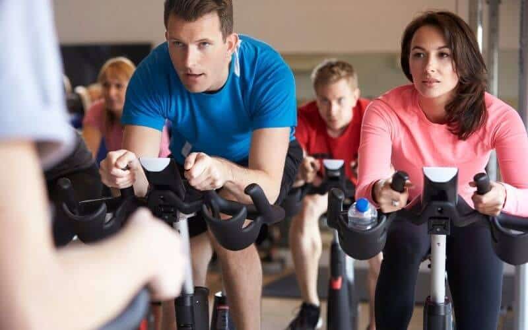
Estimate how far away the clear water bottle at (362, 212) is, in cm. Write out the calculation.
Opposite edges: (362, 198), (362, 230)
True size ≈ 8.1 cm
Apparent size = 230 - 198 = 32 px
Focal length ≈ 740 px
Depth = focal length * true size / apparent size = 740 * 8.1 / 32 = 187.3 cm
